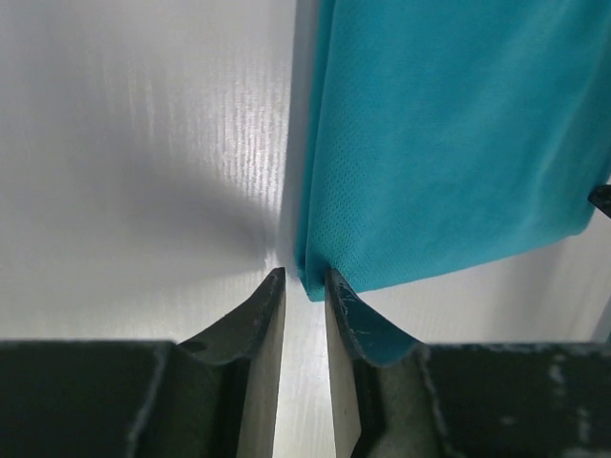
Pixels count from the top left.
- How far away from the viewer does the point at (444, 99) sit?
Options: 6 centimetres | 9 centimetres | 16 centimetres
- 16 centimetres
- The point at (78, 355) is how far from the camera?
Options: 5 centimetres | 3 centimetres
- 3 centimetres
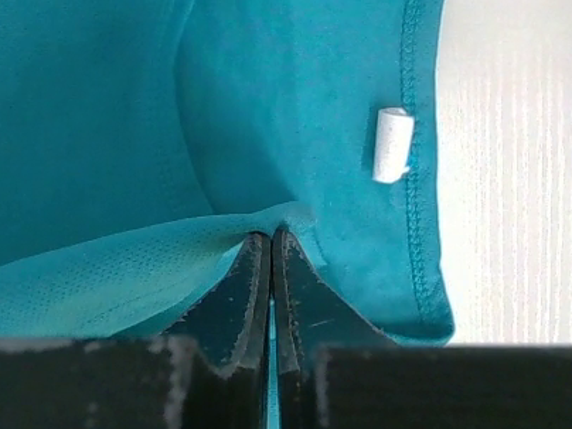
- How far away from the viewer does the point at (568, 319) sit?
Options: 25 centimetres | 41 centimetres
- 25 centimetres
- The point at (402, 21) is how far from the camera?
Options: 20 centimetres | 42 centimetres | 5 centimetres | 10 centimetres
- 20 centimetres
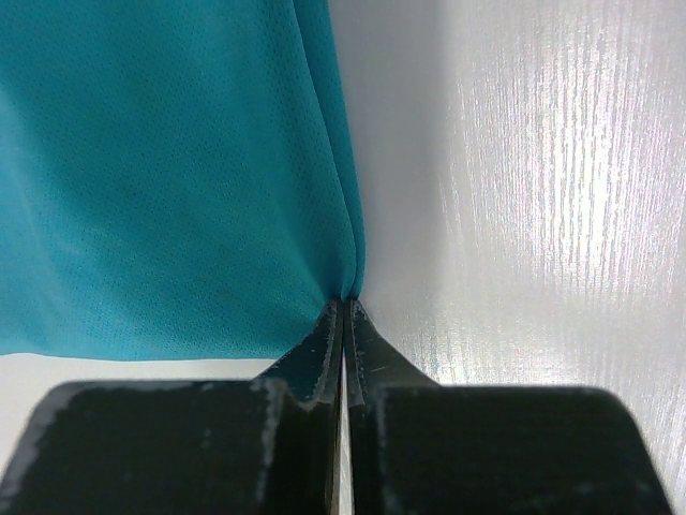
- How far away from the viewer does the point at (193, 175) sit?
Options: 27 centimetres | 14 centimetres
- 14 centimetres
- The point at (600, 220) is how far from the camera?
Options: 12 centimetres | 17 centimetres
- 12 centimetres
